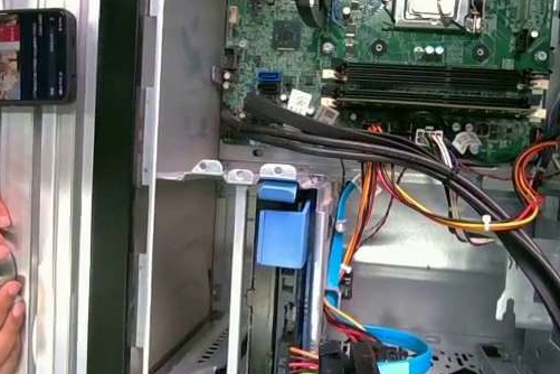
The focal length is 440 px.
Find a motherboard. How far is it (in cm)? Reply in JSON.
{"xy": [404, 22], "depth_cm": 32.6}
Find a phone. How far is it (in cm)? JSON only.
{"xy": [19, 62], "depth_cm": 37.0}
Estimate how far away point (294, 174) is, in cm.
20.2
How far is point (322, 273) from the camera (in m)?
0.22
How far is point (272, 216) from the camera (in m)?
0.20
